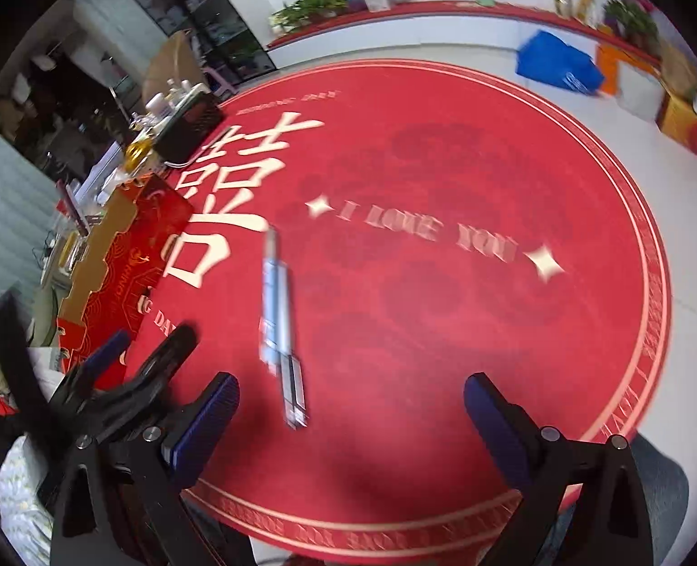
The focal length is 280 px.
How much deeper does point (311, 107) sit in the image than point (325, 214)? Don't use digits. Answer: Four inches
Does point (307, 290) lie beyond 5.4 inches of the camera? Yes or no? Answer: Yes
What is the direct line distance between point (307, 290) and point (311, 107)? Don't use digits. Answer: Twelve inches
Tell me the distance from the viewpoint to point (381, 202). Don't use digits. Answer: Nine inches
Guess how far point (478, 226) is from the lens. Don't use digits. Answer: Seven inches
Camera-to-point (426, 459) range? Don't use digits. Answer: Five inches
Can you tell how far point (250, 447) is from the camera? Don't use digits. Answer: Seven inches
